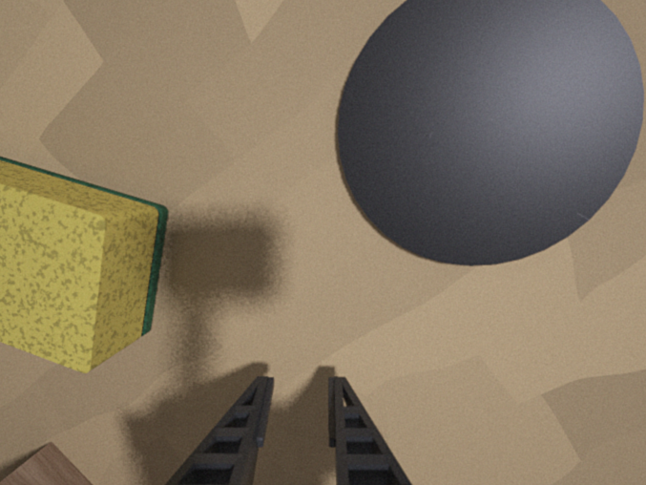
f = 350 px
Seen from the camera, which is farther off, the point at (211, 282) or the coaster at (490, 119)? point at (211, 282)
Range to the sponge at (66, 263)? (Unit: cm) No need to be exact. 13
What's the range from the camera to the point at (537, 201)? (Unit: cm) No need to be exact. 12
